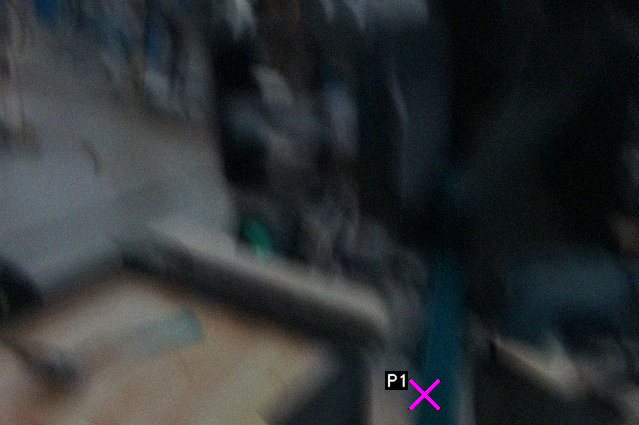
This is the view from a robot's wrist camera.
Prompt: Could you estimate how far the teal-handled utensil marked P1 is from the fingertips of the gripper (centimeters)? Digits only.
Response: 1.5

